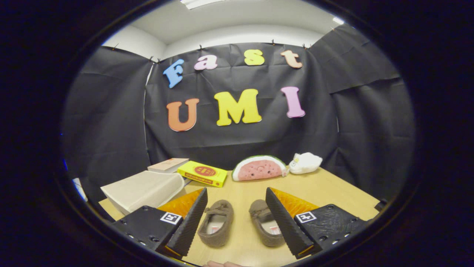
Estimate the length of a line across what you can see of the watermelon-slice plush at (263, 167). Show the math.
Real size ≈ 28.2 cm
Opposite edges: (233, 170), (285, 165)
Size in the image = √((285 − 233)² + (170 − 165)²) = 52 px
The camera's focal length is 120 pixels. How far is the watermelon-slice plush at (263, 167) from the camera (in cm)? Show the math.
Distance = focal length × real size ÷ size in the image = 120 × 28.2 ÷ 52 = 65.1 cm
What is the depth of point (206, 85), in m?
0.934
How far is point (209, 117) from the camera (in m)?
0.937
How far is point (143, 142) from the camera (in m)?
0.873
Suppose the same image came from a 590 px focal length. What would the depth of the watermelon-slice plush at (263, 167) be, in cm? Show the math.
Distance = focal length × real size ÷ size in the image = 590 × 28.2 ÷ 52 = 320.0 cm
